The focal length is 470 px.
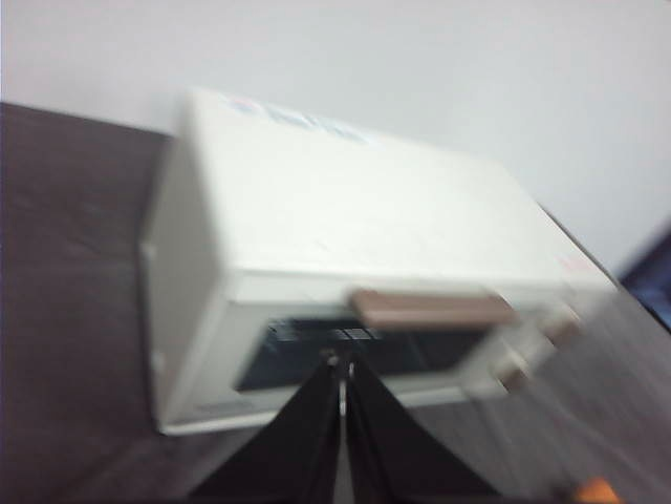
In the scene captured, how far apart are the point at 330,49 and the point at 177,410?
1.788ft

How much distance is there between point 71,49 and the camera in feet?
1.89

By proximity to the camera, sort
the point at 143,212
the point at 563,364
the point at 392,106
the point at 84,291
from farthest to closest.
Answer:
the point at 392,106
the point at 563,364
the point at 143,212
the point at 84,291

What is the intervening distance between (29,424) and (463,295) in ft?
1.06

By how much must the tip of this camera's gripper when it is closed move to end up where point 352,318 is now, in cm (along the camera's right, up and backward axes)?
(0.5, -1.5, -19.6)

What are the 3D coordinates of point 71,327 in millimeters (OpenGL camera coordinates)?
(-231, -63, -408)

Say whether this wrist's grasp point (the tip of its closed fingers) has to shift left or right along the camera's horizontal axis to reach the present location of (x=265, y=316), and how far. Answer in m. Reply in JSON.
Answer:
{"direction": "left", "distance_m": 0.048}

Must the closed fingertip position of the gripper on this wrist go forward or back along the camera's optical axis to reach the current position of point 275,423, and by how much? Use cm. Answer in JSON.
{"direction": "back", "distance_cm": 3.8}

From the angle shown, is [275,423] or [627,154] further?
[627,154]

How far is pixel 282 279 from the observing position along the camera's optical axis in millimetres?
267

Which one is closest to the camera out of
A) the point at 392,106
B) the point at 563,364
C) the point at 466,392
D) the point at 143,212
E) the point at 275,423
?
the point at 275,423

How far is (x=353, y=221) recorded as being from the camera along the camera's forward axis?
0.33m

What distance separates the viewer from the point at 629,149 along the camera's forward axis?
3.500 ft

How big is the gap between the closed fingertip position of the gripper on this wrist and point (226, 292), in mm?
151

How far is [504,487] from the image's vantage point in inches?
18.63

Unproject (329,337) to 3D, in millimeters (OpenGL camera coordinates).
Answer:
(-9, -58, -327)

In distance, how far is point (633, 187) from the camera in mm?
1166

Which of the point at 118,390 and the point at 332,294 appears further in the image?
the point at 118,390

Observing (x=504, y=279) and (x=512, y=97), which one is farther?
(x=512, y=97)

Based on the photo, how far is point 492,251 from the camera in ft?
1.24

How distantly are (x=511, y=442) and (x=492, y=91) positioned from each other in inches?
23.08

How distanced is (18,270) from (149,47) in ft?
1.08

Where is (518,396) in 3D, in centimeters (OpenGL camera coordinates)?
(21.4, -17.6, -58.5)

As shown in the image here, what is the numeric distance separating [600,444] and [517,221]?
1.087 feet

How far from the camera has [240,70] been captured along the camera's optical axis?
66.6 cm

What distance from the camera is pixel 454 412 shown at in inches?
20.46

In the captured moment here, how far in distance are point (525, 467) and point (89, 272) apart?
0.48 m
